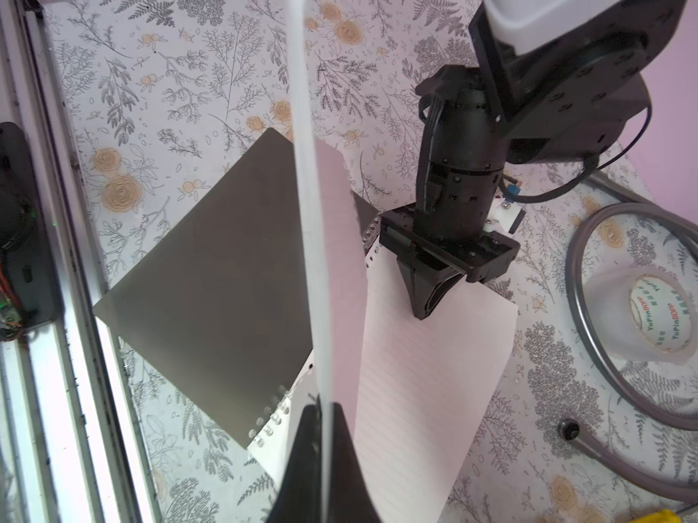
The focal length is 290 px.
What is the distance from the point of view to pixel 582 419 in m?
0.385

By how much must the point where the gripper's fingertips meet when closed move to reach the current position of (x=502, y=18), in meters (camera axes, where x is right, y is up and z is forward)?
(0.078, 0.153, 0.045)

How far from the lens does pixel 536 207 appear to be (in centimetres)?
43.3

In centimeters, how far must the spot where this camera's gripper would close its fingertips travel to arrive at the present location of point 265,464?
22.1

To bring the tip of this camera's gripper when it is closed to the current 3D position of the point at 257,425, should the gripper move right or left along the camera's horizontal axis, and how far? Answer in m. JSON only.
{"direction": "left", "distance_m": 0.078}

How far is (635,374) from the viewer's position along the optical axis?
1.373 ft

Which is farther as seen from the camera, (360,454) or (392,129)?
(392,129)

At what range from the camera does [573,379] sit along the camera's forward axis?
0.392 metres

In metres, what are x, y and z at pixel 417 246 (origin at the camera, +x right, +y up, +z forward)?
(0.056, 0.012, 0.253)

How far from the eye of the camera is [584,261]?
0.437 metres

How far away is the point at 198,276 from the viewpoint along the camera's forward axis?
10.87 inches

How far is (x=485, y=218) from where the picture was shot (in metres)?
0.238

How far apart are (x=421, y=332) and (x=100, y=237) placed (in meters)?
0.339

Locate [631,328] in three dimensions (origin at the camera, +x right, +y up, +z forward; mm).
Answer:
(322, -72, 369)

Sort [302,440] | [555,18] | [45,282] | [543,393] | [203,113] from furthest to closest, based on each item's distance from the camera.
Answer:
[543,393]
[203,113]
[45,282]
[555,18]
[302,440]

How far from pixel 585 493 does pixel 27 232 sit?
0.636 m

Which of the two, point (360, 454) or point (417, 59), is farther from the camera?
point (417, 59)

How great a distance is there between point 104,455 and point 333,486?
0.279m

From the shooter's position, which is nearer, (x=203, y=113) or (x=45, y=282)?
(x=45, y=282)

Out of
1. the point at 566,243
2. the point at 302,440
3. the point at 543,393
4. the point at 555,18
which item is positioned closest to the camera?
the point at 302,440

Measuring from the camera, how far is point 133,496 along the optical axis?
229 mm

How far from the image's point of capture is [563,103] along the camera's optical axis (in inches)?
6.45

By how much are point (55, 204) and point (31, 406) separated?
166mm

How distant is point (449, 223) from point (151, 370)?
280 mm

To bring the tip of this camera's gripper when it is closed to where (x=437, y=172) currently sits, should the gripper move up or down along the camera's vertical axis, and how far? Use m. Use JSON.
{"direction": "up", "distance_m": 0.110}

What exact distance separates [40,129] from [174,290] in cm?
20.2

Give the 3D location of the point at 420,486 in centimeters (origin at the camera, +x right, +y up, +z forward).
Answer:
(7.0, -21.1, 30.4)
